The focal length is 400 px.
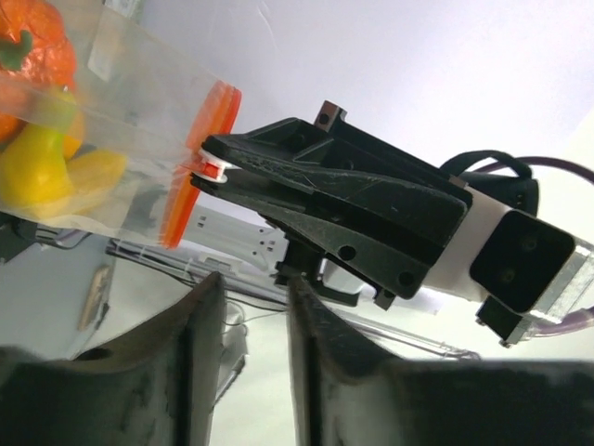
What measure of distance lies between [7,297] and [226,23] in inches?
22.70

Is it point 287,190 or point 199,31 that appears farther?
point 199,31

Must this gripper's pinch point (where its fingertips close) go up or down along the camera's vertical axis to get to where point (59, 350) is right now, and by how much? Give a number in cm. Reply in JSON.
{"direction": "down", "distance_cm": 24.2}

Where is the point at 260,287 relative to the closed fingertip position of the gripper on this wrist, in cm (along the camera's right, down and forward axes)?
(-7.2, 13.4, 79.6)

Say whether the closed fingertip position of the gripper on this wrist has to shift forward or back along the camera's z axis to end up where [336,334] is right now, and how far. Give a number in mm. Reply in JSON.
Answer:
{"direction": "back", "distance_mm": 64}

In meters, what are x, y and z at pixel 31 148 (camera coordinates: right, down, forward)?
(-0.118, -0.033, 0.169)

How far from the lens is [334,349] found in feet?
0.24

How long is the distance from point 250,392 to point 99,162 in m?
1.10

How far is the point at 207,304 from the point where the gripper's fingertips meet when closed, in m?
0.05

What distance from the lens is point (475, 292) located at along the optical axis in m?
0.22

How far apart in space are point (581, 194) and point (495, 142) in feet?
0.73

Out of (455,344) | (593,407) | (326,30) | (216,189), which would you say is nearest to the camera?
(593,407)

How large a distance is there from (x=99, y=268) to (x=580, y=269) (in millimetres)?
889

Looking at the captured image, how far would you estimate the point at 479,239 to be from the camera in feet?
0.70

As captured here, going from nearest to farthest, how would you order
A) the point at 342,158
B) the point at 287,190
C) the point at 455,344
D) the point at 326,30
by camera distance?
the point at 287,190 < the point at 342,158 < the point at 326,30 < the point at 455,344

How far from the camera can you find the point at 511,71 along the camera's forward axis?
757 millimetres

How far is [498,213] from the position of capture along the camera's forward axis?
0.21 metres

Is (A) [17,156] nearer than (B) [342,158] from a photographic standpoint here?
Yes

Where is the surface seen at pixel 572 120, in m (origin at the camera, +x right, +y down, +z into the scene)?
(0.523, -0.195, 0.792)

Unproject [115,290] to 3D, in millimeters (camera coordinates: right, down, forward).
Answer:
(-476, 176, 1016)

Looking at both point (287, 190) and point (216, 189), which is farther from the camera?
point (287, 190)

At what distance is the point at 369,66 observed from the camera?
0.76 meters

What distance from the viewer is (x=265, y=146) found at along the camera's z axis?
0.19 metres

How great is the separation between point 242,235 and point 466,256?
0.40 metres

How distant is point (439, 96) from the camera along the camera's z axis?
0.78m

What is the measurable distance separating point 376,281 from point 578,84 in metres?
0.79

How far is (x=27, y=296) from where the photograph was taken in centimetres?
56.6
